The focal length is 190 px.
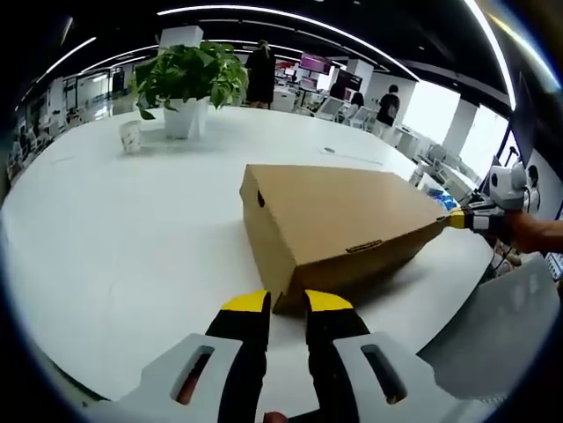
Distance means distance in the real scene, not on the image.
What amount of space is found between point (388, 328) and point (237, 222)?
0.263m

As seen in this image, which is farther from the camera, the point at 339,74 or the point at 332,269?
the point at 339,74

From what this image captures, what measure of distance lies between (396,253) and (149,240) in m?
0.311

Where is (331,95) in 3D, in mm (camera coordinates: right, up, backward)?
(617, 1651, -2274)

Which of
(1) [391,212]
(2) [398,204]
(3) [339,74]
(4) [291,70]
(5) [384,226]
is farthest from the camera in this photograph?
(4) [291,70]

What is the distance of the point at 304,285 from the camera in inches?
5.13

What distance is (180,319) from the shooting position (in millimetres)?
146

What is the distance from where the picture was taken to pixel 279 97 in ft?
8.986

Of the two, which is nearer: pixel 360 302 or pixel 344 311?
pixel 344 311

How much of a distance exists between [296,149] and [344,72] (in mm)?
3773

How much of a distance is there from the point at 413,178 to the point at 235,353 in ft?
1.911

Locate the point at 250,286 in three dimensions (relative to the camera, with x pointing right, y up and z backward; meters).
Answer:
(-0.044, -0.088, -0.199)

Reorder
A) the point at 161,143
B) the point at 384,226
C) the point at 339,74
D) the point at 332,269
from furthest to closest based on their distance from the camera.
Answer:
the point at 339,74
the point at 161,143
the point at 384,226
the point at 332,269

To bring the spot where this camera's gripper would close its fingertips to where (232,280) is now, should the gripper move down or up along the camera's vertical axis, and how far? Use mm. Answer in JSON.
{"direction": "down", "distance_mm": 31}

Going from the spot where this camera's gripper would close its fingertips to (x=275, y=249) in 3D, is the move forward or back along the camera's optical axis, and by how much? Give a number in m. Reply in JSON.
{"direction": "forward", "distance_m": 0.021}

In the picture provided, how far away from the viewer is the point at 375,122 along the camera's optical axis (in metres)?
3.259

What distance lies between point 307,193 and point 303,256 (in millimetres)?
78

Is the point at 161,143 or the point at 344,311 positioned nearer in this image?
the point at 344,311

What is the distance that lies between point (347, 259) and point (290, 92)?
338.4cm

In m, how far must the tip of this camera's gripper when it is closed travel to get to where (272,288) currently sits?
0.044

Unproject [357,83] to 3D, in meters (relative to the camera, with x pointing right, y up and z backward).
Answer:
(1.504, 2.756, -3.159)

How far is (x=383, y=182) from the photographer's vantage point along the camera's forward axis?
24.8cm

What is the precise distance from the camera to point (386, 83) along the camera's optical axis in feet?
15.361

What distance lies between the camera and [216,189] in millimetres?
321

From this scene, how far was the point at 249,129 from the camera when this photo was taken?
2.065 ft

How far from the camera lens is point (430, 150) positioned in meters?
3.536

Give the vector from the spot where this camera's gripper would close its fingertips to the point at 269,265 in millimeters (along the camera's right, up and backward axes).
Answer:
(-15, 0, -39)
